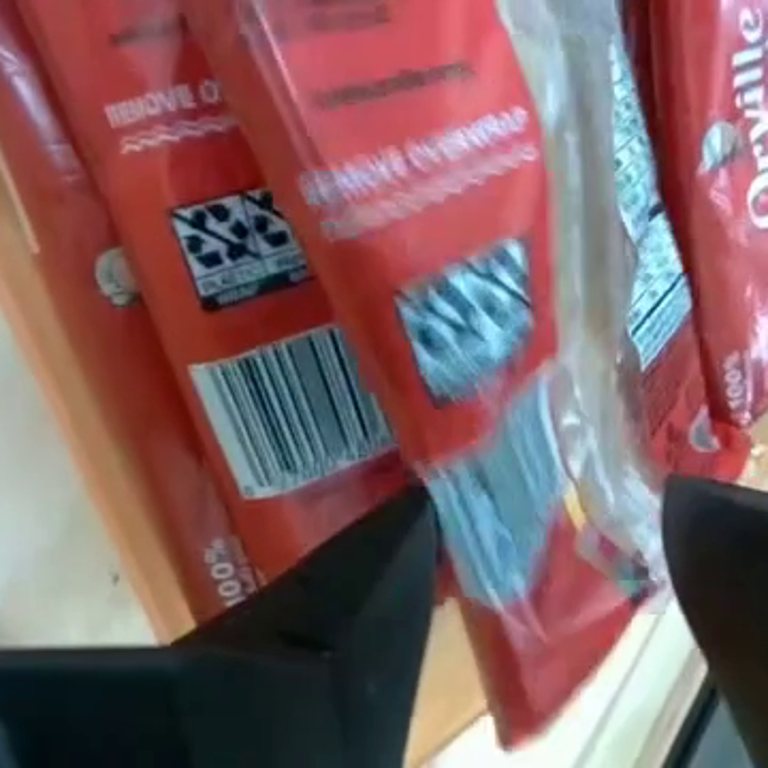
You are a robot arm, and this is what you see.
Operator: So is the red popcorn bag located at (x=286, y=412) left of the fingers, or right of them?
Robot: Pretty sure it's left.
